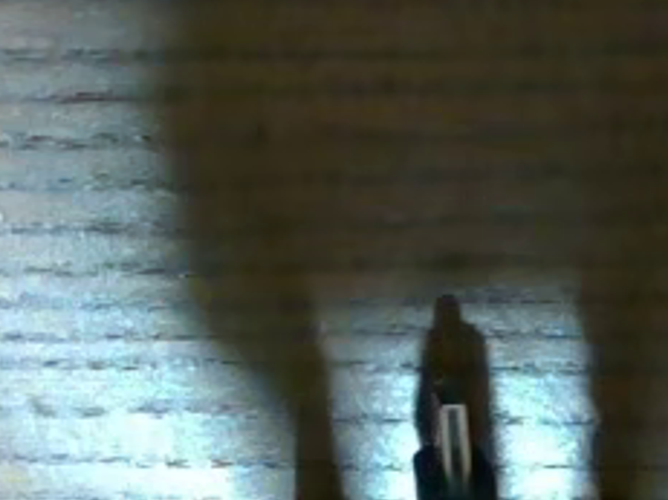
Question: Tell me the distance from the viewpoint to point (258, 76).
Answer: 0.073 m

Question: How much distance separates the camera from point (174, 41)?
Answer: 0.073 m

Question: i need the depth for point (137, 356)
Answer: 0.087 m

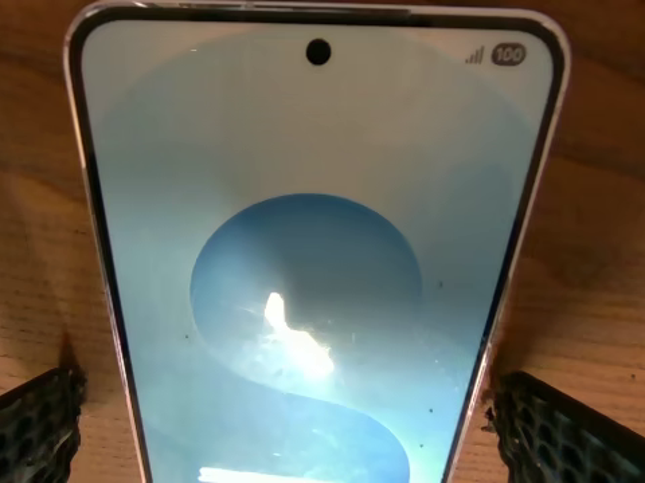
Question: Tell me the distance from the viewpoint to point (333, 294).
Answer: 0.079 m

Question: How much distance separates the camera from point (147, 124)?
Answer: 0.064 m

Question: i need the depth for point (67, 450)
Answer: 0.091 m

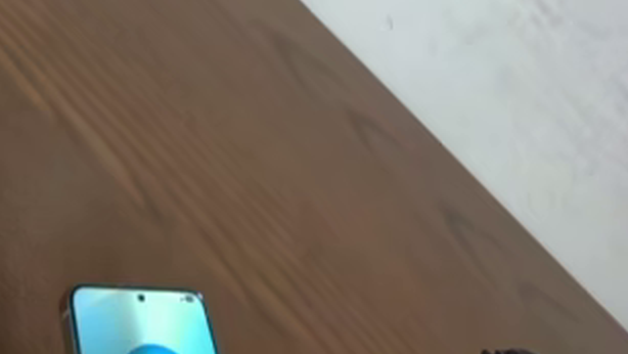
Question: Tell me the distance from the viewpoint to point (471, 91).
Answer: 0.638 m

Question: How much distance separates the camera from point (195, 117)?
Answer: 0.389 m

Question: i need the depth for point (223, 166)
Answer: 0.383 m

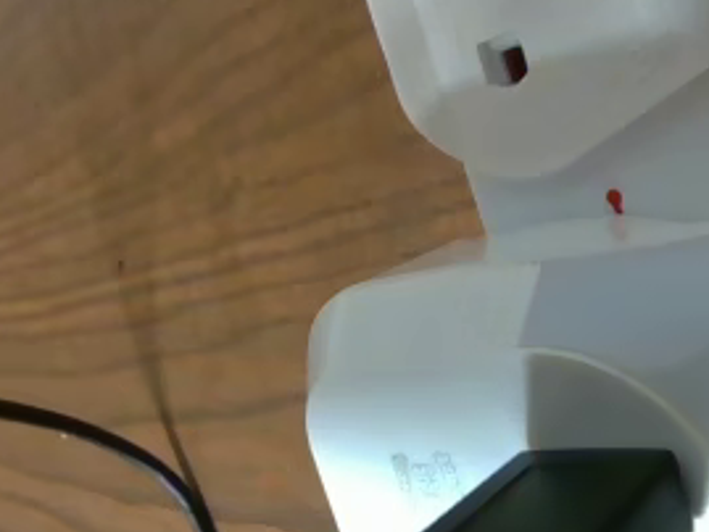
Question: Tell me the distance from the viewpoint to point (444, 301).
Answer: 0.088 m

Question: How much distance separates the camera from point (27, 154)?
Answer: 0.238 m

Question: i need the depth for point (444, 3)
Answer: 0.105 m

